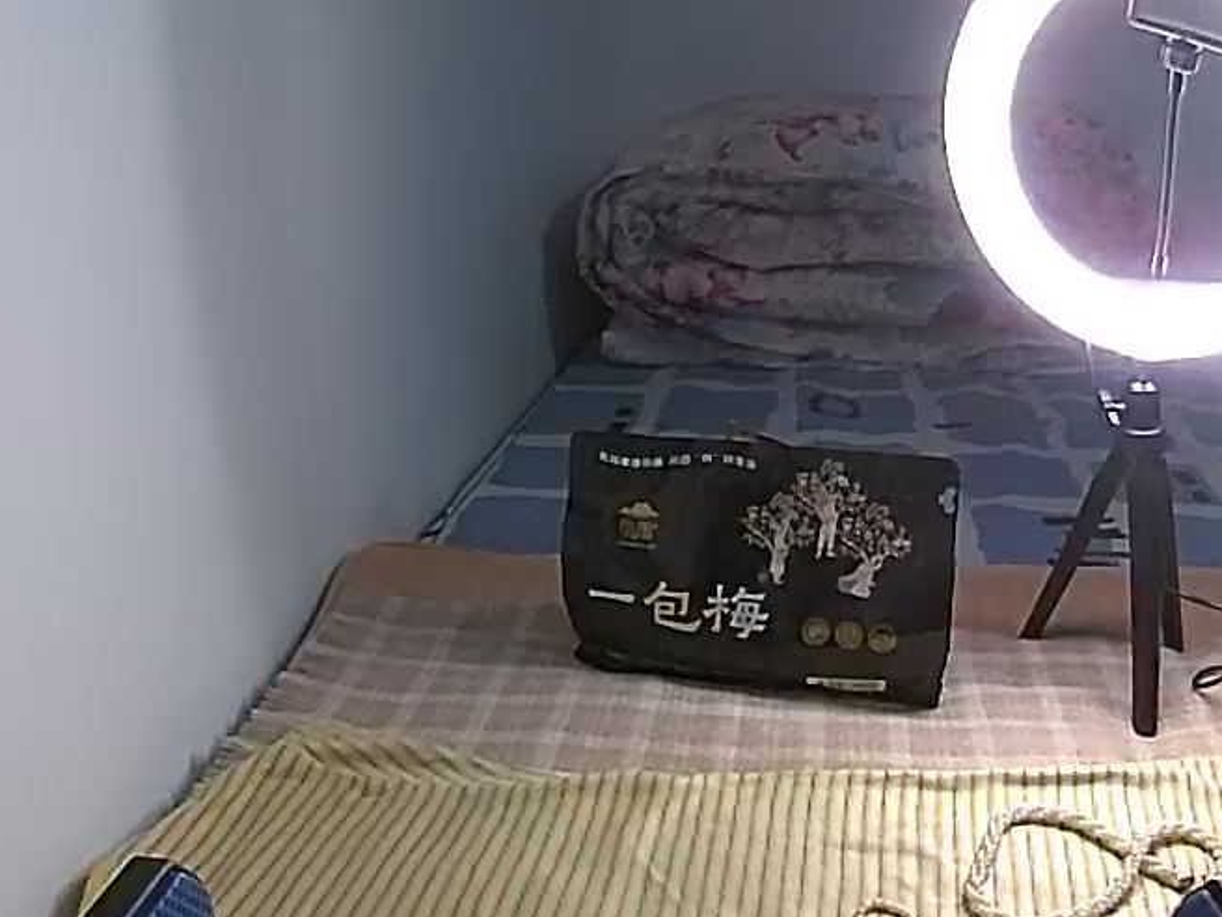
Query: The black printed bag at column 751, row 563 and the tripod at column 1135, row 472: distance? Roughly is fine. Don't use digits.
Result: Nine inches
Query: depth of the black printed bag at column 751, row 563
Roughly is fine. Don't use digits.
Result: Twenty-seven inches
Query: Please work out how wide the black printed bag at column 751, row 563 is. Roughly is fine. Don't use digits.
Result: Six inches
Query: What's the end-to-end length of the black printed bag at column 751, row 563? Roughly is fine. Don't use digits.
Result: Nine inches
